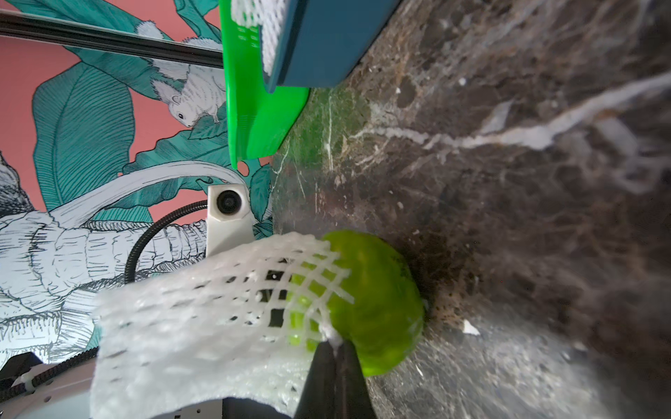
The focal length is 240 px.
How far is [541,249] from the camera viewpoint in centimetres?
7.9

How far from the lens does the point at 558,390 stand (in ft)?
0.252

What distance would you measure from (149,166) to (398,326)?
74.9 centimetres

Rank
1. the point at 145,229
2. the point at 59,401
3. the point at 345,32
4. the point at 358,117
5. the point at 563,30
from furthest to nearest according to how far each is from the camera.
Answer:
1. the point at 145,229
2. the point at 59,401
3. the point at 358,117
4. the point at 345,32
5. the point at 563,30

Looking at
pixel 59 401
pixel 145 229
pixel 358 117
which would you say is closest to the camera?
pixel 358 117

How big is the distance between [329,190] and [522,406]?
0.207 meters

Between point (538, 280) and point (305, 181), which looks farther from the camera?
point (305, 181)

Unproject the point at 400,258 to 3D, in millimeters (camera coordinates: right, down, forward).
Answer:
(37, 22, 128)

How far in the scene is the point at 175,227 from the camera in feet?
2.143

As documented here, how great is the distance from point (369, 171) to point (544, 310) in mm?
124

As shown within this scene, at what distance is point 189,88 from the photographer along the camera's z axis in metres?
0.658

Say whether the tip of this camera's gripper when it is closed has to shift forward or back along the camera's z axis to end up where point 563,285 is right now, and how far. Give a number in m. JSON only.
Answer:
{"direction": "back", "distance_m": 0.021}

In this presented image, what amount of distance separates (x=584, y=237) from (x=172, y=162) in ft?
2.572

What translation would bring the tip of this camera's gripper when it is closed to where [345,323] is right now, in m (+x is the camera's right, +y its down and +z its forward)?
(0.005, -0.007, 0.008)

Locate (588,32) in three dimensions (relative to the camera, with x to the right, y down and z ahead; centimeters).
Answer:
(7.2, -4.8, 6.6)

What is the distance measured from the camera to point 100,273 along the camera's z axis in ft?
1.944

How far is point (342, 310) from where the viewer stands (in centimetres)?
10.5

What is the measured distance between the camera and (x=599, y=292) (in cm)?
6.7

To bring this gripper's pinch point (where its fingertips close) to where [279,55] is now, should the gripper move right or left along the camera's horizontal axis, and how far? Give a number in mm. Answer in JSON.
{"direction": "left", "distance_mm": 33}

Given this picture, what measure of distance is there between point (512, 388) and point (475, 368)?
0.015m

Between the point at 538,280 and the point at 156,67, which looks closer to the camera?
the point at 538,280

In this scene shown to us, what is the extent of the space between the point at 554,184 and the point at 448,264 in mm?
53

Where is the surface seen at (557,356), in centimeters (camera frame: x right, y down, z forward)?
(7.4, 4.3, 7.7)

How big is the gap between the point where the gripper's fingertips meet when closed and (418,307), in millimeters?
48

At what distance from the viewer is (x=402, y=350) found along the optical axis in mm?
111

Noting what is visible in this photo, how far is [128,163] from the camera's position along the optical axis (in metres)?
0.607

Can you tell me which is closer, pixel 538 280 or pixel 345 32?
pixel 538 280
